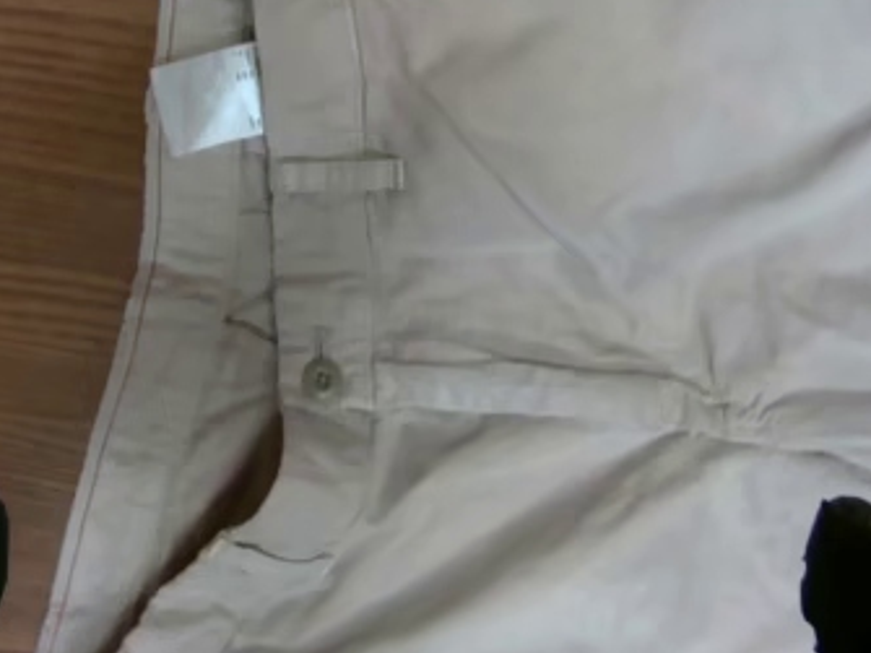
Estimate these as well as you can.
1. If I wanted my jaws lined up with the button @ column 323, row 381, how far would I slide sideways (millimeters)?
Left: 38 mm
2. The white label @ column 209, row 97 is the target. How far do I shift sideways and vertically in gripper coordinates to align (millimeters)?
Left: 83 mm and down: 33 mm
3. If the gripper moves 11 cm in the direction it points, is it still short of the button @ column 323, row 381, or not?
Yes
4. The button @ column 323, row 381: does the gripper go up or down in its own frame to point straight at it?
Down
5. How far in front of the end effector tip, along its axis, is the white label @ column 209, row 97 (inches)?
About 10.5 in
